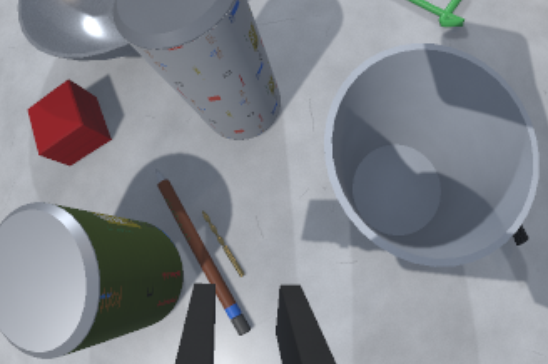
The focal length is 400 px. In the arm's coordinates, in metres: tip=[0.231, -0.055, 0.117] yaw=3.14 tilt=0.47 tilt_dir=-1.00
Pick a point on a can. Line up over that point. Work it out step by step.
Can: pixel (77, 278)
Spot straight below the gripper: (279, 288)
Offset right in the image ~ -0.071 m
Offset up in the image ~ 0.009 m
Image right, in the arm's axes = (cos(yaw), sin(yaw)) = (cos(3.14), sin(3.14)) = (-1.000, 0.002)
Image up, in the arm's axes = (-sin(yaw), cos(yaw)) = (-0.002, -1.000)
Move = offset right * image right + offset up * image up = -0.071 * (-1.000, 0.002) + 0.009 * (-0.002, -1.000) = (0.071, -0.009) m
Goal = tip + move = (0.231, -0.055) + (0.071, -0.009) = (0.302, -0.064) m
Distance to move = sqrt(0.071**2 + (-0.009)**2) = 0.072 m
Lined up before the move (within 0.02 m)? 0.072 >= 0.02, so no
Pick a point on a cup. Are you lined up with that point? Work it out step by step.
Cup: pixel (431, 154)
Spot straight below the gripper: (279, 288)
Offset right in the image ~ 0.095 m
Offset up in the image ~ 0.082 m
Image right, in the arm's axes = (cos(yaw), sin(yaw)) = (cos(3.14), sin(3.14)) = (-1.000, 0.002)
Image up, in the arm's axes = (-sin(yaw), cos(yaw)) = (-0.002, -1.000)
Move = offset right * image right + offset up * image up = 0.095 * (-1.000, 0.002) + 0.082 * (-0.002, -1.000) = (-0.095, -0.082) m
Goal = tip + move = (0.231, -0.055) + (-0.095, -0.082) = (0.136, -0.137) m
Distance to move = sqrt((-0.095)**2 + (-0.082)**2) = 0.125 m
Lined up (within 0.02 m)? 0.125 >= 0.02, so no
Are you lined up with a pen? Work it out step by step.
Pen: pixel (202, 254)
Spot straight below the gripper: (279, 288)
Offset right in the image ~ -0.048 m
Offset up in the image ~ 0.021 m
Image right, in the arm's axes = (cos(yaw), sin(yaw)) = (cos(3.14), sin(3.14)) = (-1.000, 0.002)
Image up, in the arm's axes = (-sin(yaw), cos(yaw)) = (-0.002, -1.000)
Move = offset right * image right + offset up * image up = -0.048 * (-1.000, 0.002) + 0.021 * (-0.002, -1.000) = (0.048, -0.021) m
Goal = tip + move = (0.231, -0.055) + (0.048, -0.021) = (0.279, -0.076) m
Distance to move = sqrt(0.048**2 + (-0.021)**2) = 0.052 m
Lined up (within 0.02 m)? 0.052 >= 0.02, so no
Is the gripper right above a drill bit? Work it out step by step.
Drill bit: pixel (224, 246)
Spot straight below the gripper: (279, 288)
Offset right in the image ~ -0.035 m
Offset up in the image ~ 0.026 m
Image right, in the arm's axes = (cos(yaw), sin(yaw)) = (cos(3.14), sin(3.14)) = (-1.000, 0.002)
Image up, in the arm's axes = (-sin(yaw), cos(yaw)) = (-0.002, -1.000)
Move = offset right * image right + offset up * image up = -0.035 * (-1.000, 0.002) + 0.026 * (-0.002, -1.000) = (0.035, -0.026) m
Goal = tip + move = (0.231, -0.055) + (0.035, -0.026) = (0.266, -0.081) m
Distance to move = sqrt(0.035**2 + (-0.026)**2) = 0.044 m
Lined up (within 0.02 m)? 0.044 >= 0.02, so no
